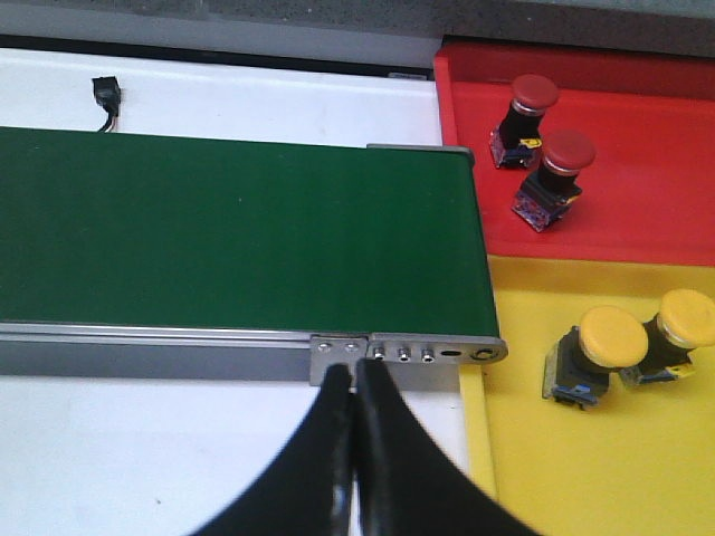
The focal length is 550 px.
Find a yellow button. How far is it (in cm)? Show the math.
Location: (615, 340)
Endpoints: (580, 337), (646, 337)
Apparent size = 646 - 580 = 66 px
True size ≈ 3.6 cm
Distance = focal length * true size / apparent size = 550 * 3.6 / 66 = 30.0 cm
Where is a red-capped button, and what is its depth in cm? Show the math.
Location: (534, 92)
Endpoints: (513, 91), (558, 91)
Apparent size = 558 - 513 = 45 px
True size ≈ 3.5 cm
Distance = focal length * true size / apparent size = 550 * 3.5 / 45 = 42.8 cm
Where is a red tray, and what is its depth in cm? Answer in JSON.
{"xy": [644, 106], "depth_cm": 55.0}
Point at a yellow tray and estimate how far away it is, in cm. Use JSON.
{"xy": [623, 466], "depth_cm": 34.4}
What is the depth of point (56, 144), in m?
0.37
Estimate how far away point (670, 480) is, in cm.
34.1
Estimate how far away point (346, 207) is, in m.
0.36
